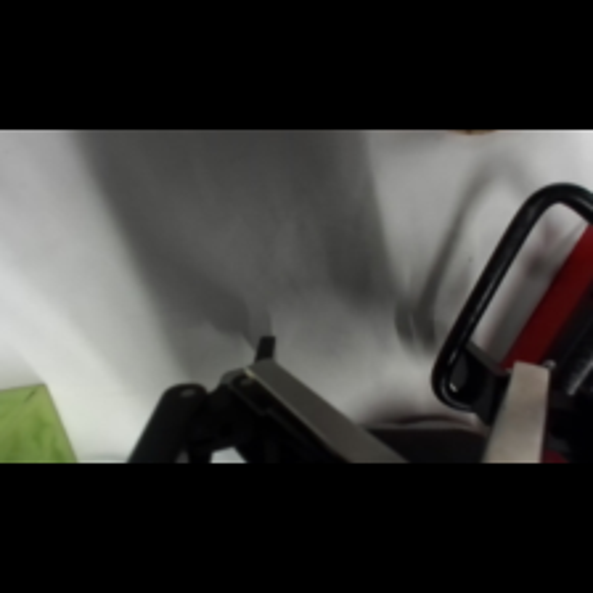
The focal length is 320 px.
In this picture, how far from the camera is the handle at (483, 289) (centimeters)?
Maybe 13.4 centimeters.
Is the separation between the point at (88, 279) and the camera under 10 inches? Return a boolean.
true
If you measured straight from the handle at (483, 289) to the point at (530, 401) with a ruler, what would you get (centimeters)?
5.6 centimeters
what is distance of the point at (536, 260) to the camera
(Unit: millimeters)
The camera is 168 millimeters from the point at (536, 260).
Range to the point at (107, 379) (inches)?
Depth: 5.8 inches.
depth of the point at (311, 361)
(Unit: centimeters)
The point at (311, 361) sits about 16.4 centimeters away.
